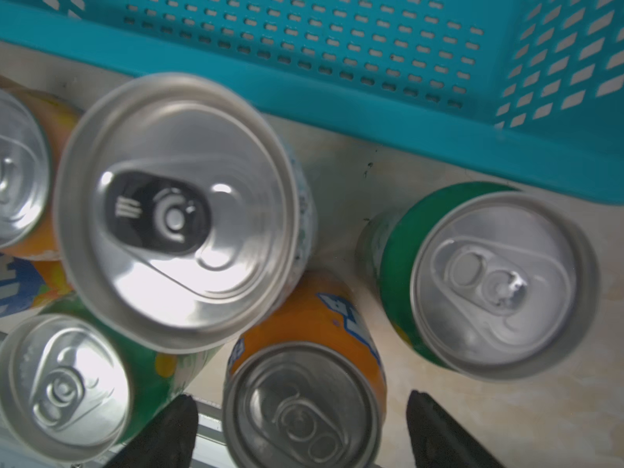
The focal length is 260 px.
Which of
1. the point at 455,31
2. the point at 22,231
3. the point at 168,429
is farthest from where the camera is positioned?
the point at 455,31

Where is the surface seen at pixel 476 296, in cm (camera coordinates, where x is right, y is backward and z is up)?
(5.0, -8.1, -1.8)

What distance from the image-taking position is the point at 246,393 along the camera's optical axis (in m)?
0.08

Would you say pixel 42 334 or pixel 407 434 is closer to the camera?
pixel 42 334

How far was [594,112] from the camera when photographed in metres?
0.11

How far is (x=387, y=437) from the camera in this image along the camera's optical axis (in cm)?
19.5

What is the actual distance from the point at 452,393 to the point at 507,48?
0.22 metres

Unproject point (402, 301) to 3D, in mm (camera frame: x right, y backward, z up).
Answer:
(30, -87, -21)

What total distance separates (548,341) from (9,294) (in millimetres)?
231

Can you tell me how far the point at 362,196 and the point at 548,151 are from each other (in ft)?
0.37

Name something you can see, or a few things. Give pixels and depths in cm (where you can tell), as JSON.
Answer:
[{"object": "upright orange can", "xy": [305, 377]}, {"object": "tall silver can", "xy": [176, 211], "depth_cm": 5.6}, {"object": "green can", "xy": [502, 279], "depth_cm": 8.1}]

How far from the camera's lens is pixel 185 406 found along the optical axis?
0.08m

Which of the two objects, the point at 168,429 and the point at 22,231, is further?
the point at 22,231

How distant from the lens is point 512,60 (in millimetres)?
169

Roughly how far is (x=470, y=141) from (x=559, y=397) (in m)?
0.21

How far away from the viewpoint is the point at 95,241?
2.28 inches

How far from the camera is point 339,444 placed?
0.257 feet

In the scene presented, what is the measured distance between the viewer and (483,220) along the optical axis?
3.21 inches
